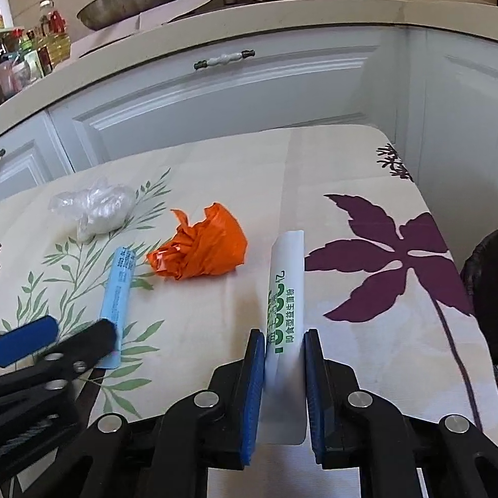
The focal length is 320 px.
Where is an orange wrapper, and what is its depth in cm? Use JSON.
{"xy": [211, 247], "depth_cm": 17.6}
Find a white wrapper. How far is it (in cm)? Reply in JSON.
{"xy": [282, 424], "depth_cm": 10.1}
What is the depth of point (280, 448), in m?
0.117
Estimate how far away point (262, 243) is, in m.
0.213
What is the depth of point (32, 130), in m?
0.465
